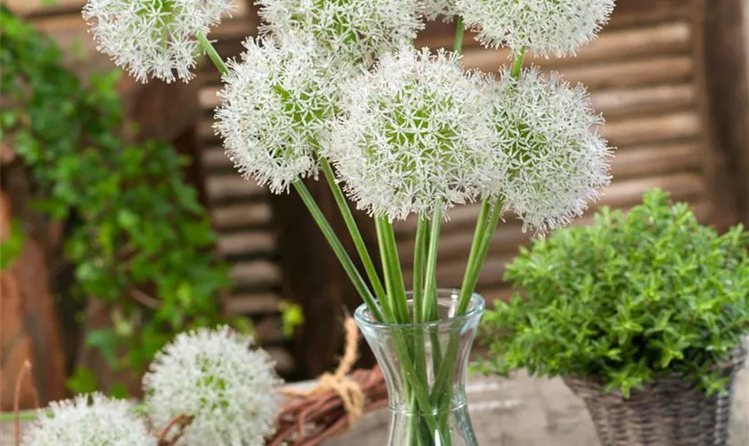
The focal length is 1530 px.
1. What is the distance between the camera and the white allium flower at <414, 136> (mm)? A rough figure will do. Digits only.
864
2. From this vantage point, how far off is the vase rim at <442, 292> (mm)? A rough figure will do. Digits only.
1044
3. Please report the distance between the lens and pixel <646, 260>. In mm, please. A rough figure will do. Digits only.
1167
